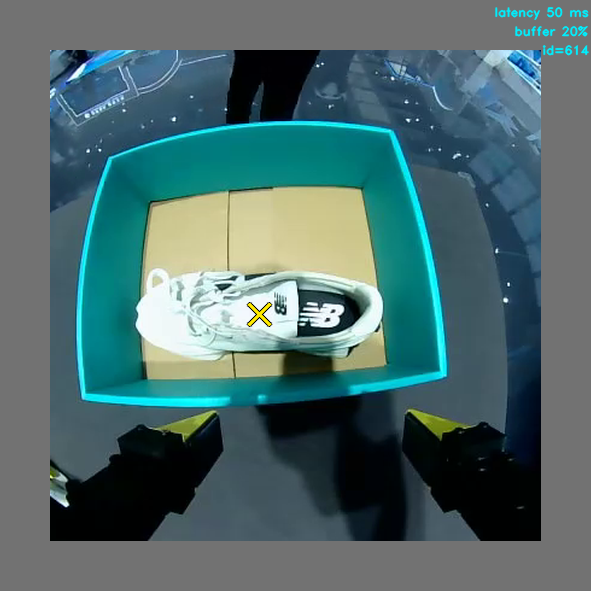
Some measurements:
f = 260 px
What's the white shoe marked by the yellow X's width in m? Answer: 0.075 metres
